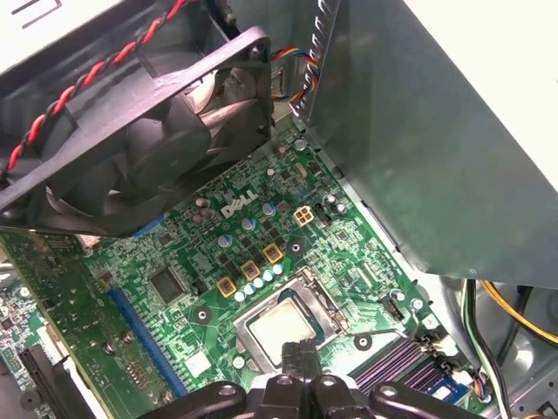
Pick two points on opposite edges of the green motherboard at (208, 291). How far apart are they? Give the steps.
Physical size ≈ 18.6 cm
Endpoints: (67, 345), (372, 229)
Size in the image = √((372 - 67)² + (345 - 229)²) = 326 px
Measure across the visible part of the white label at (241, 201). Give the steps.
Physical size ≈ 2.5 cm
Endpoints: (223, 214), (253, 193)
Size in the image = √((253 - 223)² + (214 - 193)²) = 37 px
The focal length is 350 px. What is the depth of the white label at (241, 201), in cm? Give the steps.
Distance from the camera = focal length · physical size / size in the image = 350 · 2.5 / 37 = 23.6 cm
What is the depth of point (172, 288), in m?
0.225
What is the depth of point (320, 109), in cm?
21.0
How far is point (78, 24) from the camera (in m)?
0.083
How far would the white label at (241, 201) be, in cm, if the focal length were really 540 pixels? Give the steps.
Distance from the camera = focal length · physical size / size in the image = 540 · 2.5 / 37 = 36.5 cm
